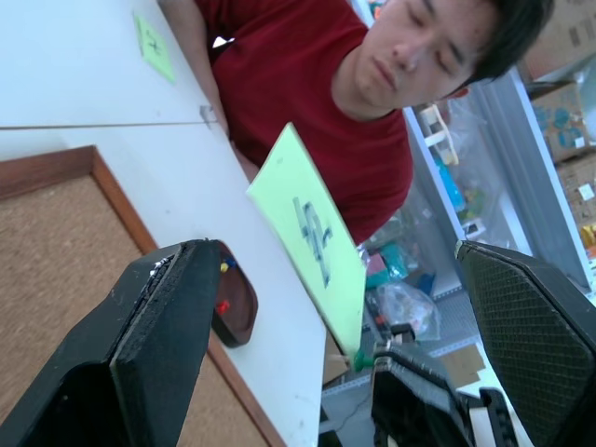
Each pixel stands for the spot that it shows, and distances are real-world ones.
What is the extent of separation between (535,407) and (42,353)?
0.188m

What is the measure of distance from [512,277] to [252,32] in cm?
69.0

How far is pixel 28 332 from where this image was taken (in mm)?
162

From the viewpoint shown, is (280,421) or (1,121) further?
(280,421)

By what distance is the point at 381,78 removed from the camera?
0.539 m

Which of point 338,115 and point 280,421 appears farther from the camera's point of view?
point 338,115

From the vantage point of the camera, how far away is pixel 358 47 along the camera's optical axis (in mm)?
611

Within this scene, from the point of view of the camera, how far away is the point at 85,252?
0.211m

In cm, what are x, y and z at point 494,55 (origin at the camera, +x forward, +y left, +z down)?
(45.1, -24.5, -21.3)

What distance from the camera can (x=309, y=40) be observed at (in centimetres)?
63.2

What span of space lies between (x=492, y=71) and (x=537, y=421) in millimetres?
515

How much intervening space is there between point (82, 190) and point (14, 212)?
5.2 cm

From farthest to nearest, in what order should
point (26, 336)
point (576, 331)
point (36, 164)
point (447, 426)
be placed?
point (36, 164)
point (26, 336)
point (447, 426)
point (576, 331)

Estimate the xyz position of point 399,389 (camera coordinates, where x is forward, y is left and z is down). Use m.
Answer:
(0.137, -0.038, 0.061)

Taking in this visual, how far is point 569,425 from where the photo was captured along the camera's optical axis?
2.43 inches

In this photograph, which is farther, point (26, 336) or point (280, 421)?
point (280, 421)

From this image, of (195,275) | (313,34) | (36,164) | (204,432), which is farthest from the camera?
(313,34)

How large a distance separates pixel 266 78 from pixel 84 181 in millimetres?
485

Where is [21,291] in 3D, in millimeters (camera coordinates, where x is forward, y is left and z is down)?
(167, 127, 30)

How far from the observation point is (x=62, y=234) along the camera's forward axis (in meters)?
0.201

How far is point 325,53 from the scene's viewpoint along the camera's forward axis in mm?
629

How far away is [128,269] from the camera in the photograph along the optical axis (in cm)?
7.4

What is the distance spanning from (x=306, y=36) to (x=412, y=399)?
632 millimetres
